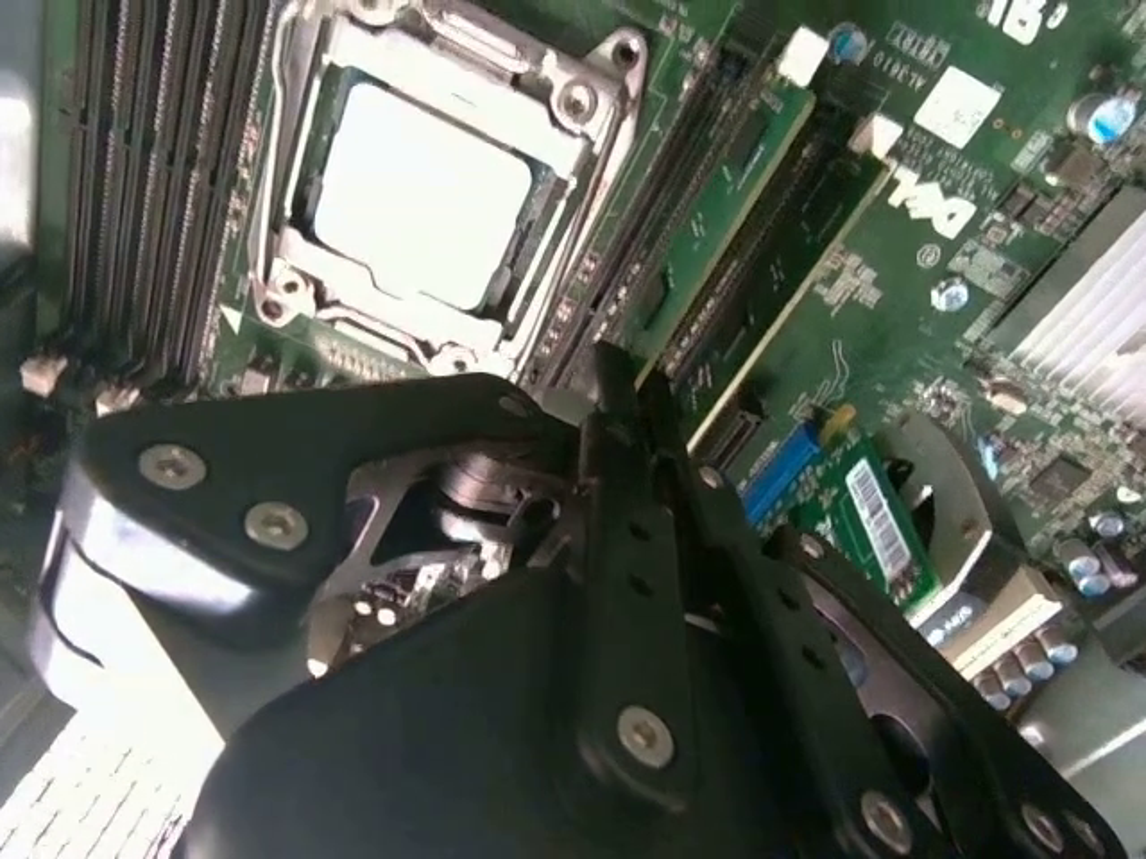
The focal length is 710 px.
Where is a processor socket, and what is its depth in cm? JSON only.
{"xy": [459, 147], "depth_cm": 15.5}
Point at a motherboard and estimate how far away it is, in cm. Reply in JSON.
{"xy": [618, 213], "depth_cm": 16.4}
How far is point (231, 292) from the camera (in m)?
0.187
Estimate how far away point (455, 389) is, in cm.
11.4
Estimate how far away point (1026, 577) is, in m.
0.200
